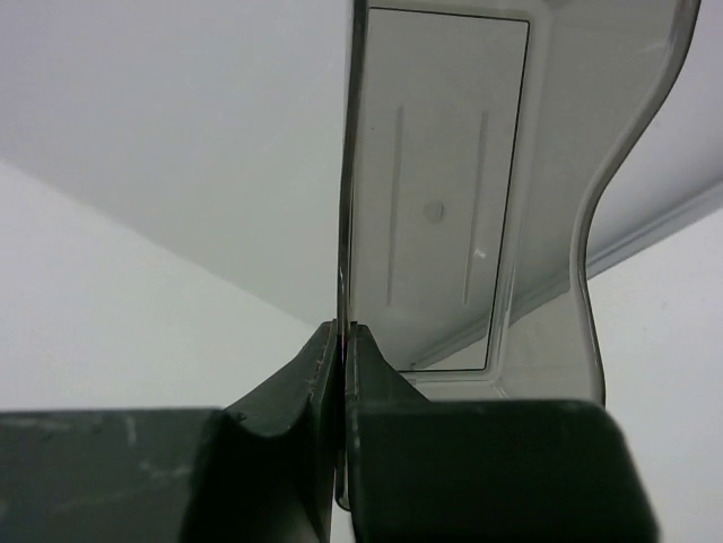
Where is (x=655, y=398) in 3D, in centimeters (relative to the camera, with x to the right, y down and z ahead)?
(39.8, 17.4, 60.1)

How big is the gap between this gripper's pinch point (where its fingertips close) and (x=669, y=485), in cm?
60.0

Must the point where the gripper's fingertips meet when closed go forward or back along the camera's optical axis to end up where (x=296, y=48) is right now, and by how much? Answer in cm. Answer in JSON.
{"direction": "forward", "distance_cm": 44.7}

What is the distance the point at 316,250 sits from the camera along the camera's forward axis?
853 mm

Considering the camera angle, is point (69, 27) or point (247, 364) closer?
point (69, 27)

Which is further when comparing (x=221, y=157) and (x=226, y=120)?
(x=221, y=157)

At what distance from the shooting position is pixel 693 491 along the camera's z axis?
1.711 feet

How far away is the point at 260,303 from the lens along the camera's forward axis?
37.54 inches

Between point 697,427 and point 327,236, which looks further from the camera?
point 327,236

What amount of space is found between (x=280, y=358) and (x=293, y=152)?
433mm

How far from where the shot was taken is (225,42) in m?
0.59

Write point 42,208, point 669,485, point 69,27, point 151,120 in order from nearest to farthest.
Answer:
1. point 669,485
2. point 69,27
3. point 151,120
4. point 42,208

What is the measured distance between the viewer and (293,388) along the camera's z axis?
0.283ft

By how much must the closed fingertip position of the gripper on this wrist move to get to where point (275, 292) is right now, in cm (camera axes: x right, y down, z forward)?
(-18.7, 2.5, 79.6)

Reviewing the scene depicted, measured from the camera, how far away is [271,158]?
2.355ft

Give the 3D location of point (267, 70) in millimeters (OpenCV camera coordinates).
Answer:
(-138, -282, 618)

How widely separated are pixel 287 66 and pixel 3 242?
51.3 cm

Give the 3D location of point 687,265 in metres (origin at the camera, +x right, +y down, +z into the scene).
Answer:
(0.484, -0.010, 0.660)

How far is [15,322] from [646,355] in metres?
0.92

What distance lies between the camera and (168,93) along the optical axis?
0.65 meters

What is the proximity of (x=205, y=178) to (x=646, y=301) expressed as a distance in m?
0.74

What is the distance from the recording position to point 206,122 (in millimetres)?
678

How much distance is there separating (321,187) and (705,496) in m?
0.67

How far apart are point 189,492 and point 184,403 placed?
2.627ft

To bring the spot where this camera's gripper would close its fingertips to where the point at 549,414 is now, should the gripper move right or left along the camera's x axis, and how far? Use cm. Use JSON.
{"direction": "right", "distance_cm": 2.1}

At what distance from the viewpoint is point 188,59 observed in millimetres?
612

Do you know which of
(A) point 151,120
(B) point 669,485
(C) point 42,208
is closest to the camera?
(B) point 669,485
